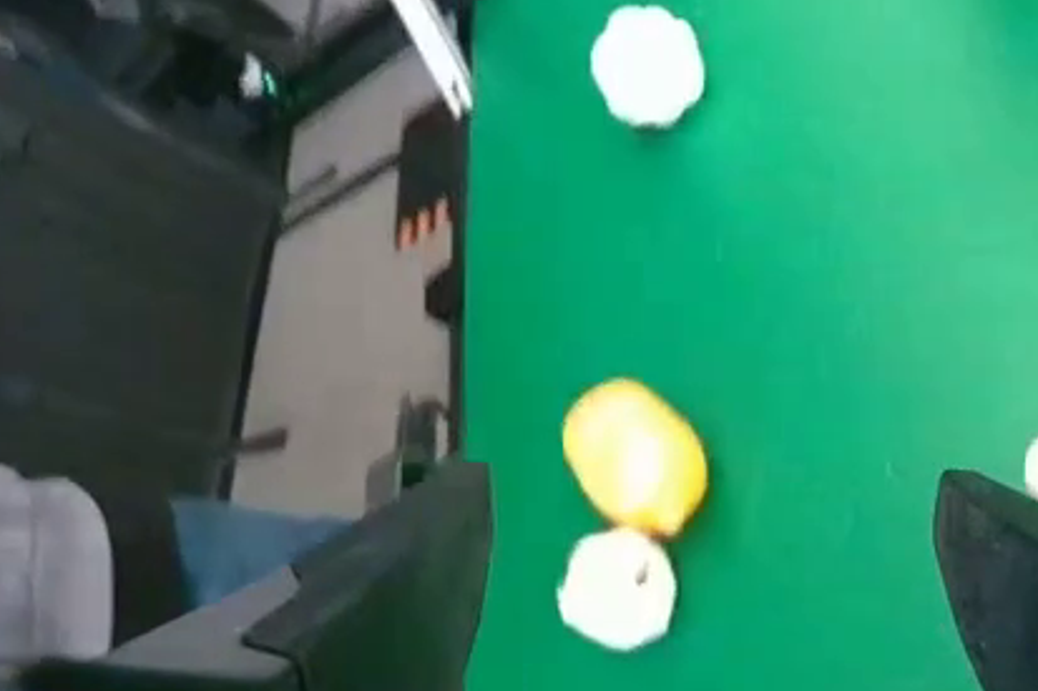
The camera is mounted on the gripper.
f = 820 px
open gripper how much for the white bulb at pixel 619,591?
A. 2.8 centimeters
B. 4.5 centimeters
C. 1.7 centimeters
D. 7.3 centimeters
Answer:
B. 4.5 centimeters
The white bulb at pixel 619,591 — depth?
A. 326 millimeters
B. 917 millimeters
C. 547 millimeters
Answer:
A. 326 millimeters
